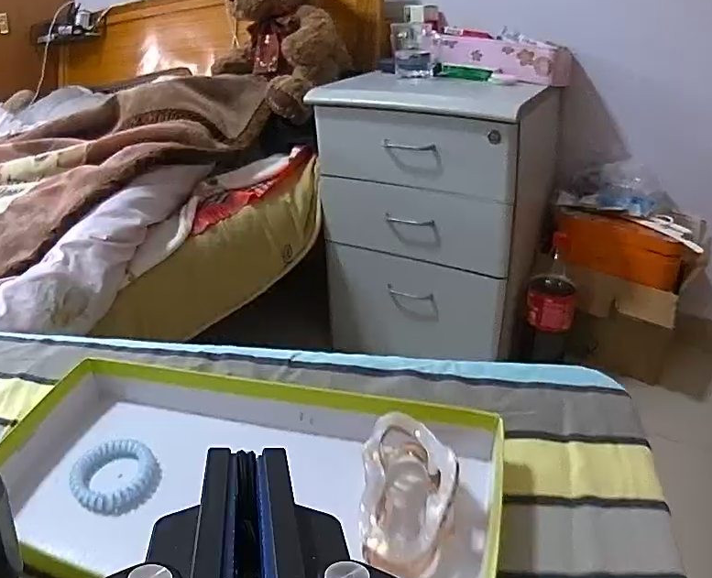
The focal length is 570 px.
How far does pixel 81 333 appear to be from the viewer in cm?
69.8

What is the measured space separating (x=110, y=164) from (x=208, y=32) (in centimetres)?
87.3

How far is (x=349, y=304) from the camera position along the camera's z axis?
120.1 cm

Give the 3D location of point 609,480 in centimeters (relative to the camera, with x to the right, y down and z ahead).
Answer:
(15.6, 10.8, 29.9)

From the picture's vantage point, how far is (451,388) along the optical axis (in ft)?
1.24

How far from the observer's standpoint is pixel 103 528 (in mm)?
265

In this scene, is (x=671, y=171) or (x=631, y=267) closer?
(x=631, y=267)

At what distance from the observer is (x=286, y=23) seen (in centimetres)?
115.2

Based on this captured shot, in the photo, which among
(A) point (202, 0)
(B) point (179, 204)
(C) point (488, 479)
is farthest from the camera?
(A) point (202, 0)

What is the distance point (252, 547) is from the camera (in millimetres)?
99

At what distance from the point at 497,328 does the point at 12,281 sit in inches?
32.66

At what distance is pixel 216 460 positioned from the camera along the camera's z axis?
109 millimetres

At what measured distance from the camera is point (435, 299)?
109.0cm

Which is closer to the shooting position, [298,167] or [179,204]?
[179,204]

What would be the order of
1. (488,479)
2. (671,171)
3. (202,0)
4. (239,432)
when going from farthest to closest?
(202,0) > (671,171) > (239,432) > (488,479)

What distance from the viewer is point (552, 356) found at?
1.11 m

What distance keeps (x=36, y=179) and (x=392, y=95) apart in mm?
783

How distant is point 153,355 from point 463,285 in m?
0.73

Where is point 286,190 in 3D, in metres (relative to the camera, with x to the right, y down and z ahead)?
(-0.132, -0.191, 1.085)

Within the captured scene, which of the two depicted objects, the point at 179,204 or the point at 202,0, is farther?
the point at 202,0

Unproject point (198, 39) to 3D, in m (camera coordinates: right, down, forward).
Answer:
(-0.463, -0.796, 1.611)

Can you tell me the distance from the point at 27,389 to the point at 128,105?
0.98 meters

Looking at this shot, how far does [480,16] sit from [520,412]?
1.17 metres
